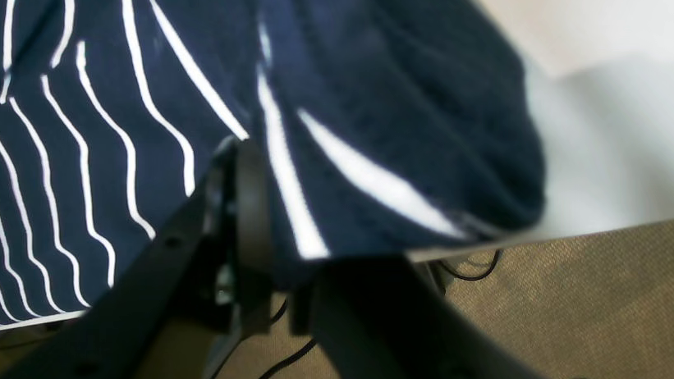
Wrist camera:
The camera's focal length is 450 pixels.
The point at <78, 184> lies at roughly 190 mm from the camera.
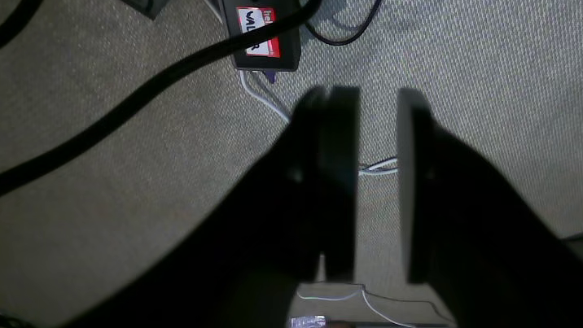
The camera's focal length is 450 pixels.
The point at <332, 78> lies at roughly 713 mm from the camera.
